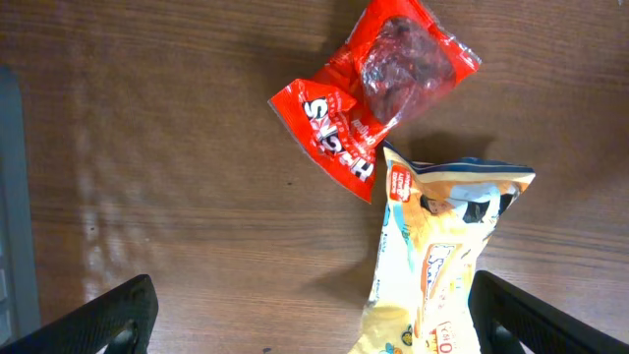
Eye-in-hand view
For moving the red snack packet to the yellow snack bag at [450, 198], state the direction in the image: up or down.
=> Down
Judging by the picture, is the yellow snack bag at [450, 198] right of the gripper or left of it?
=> Right
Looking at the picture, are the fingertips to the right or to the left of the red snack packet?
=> Left
